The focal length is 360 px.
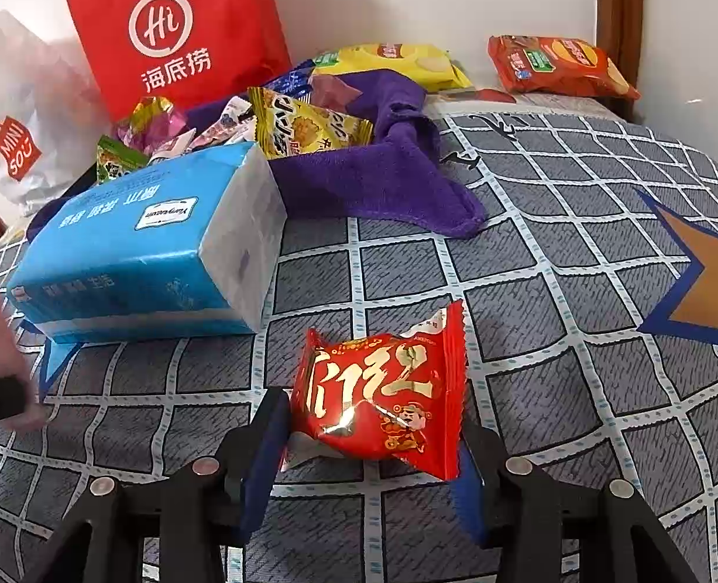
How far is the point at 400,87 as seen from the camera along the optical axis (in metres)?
0.28

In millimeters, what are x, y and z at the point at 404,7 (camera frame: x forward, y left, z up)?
(358, -57, 370)

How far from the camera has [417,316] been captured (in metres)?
0.14

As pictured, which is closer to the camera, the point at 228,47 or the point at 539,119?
the point at 539,119

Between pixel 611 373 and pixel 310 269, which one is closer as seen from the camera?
pixel 611 373

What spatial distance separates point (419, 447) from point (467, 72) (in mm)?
483

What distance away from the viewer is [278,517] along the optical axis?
3.81 inches

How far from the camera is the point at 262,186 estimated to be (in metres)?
0.17

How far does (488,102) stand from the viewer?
0.32 metres

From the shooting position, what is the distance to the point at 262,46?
30.5cm

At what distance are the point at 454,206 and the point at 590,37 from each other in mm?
485

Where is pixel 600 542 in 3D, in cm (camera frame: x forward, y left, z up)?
(4.8, -5.0, -5.1)

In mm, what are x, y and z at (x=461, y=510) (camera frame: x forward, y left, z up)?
(73, -25, -53)

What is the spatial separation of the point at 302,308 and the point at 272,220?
0.05m

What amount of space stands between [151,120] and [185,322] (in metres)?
0.25

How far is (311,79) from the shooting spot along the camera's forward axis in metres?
0.22

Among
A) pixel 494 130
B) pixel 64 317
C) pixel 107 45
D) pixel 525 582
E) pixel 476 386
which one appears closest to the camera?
pixel 525 582

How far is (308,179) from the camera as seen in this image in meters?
0.19

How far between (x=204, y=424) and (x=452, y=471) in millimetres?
95

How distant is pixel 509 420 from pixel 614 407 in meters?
0.04

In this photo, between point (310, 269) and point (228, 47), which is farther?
point (228, 47)

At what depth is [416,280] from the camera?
15.9 cm

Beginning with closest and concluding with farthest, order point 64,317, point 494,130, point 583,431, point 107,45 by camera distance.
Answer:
point 583,431, point 64,317, point 494,130, point 107,45
